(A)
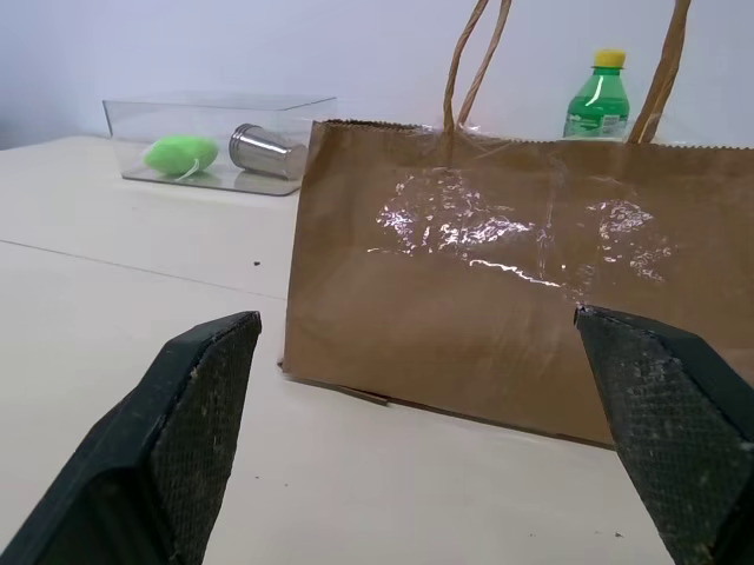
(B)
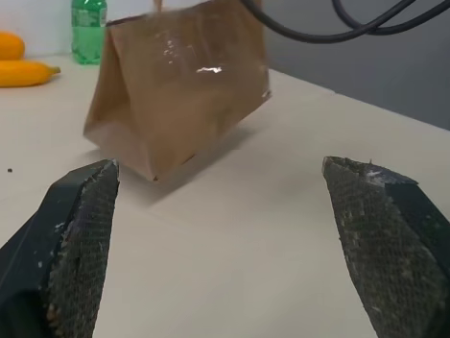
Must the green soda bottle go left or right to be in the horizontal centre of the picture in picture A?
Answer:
left
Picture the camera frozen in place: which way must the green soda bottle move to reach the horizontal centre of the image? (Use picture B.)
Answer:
right
